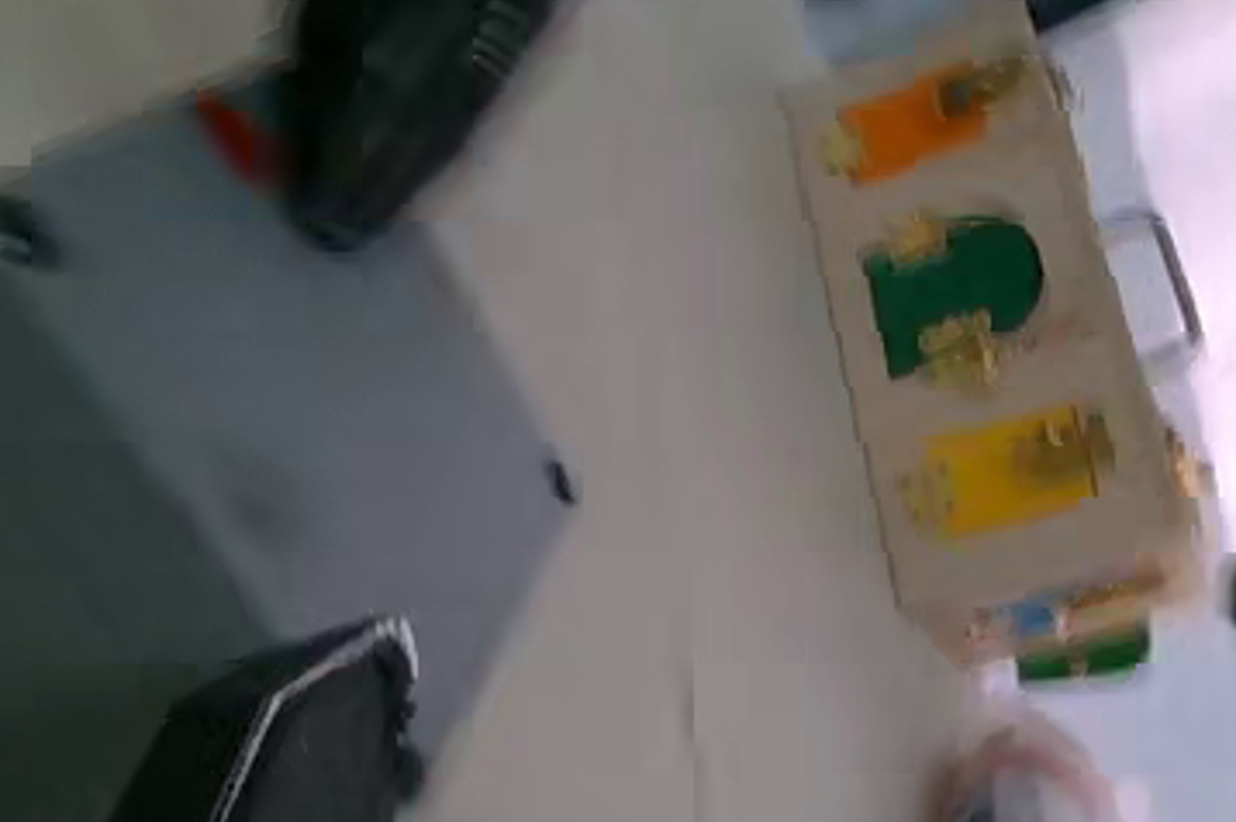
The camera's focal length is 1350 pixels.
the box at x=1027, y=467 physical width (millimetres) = 115
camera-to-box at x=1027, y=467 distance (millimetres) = 537
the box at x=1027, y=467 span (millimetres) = 272
